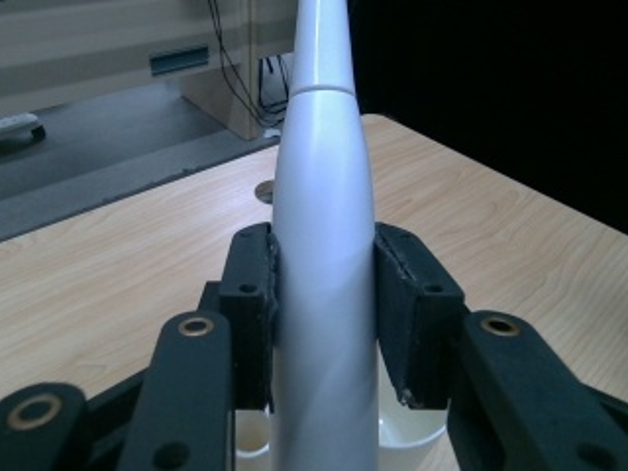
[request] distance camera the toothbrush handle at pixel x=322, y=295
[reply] 92 millimetres
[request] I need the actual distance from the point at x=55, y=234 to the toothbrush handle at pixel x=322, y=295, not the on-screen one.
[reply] 389 millimetres
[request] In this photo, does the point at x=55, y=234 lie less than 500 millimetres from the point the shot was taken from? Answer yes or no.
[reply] Yes
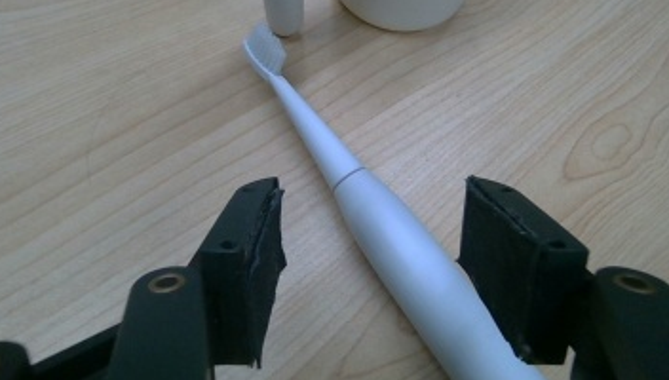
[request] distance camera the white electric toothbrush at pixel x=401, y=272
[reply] 142 millimetres
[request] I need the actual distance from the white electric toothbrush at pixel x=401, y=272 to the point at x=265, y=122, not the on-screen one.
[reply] 88 millimetres
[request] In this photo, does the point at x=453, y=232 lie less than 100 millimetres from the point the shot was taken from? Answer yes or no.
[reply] No
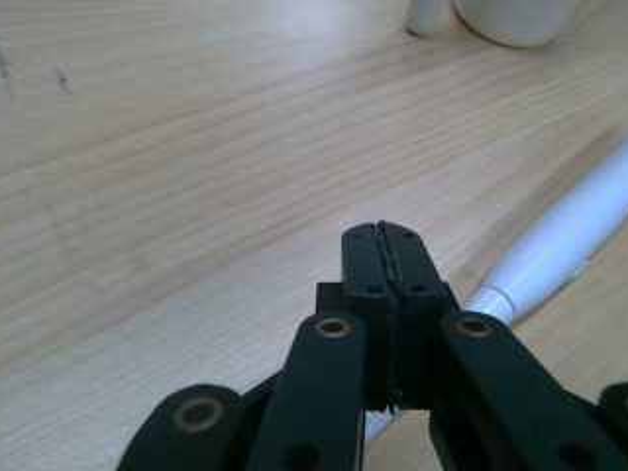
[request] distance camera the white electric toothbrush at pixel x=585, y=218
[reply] 166 millimetres
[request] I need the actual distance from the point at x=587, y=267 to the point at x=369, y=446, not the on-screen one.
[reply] 122 millimetres
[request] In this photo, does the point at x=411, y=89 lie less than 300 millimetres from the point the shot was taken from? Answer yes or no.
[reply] Yes
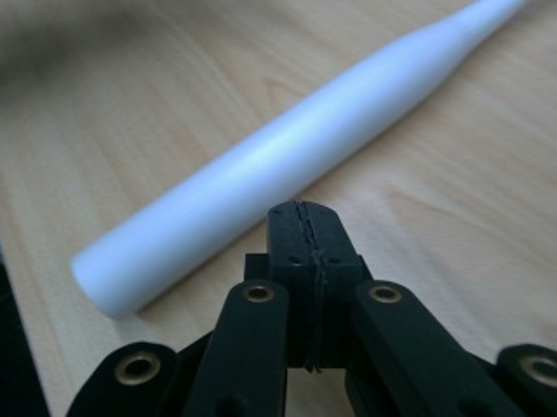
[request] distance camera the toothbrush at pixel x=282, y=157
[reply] 121 millimetres
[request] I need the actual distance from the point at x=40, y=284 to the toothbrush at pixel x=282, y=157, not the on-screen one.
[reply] 99 millimetres
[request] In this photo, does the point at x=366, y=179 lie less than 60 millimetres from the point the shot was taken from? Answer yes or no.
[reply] No
